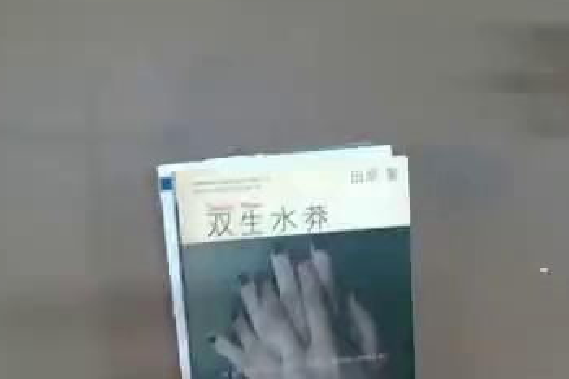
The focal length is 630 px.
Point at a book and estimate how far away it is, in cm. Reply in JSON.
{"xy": [286, 246], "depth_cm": 44.4}
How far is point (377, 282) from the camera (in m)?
0.456
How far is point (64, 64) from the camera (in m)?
0.455
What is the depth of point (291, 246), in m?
0.444
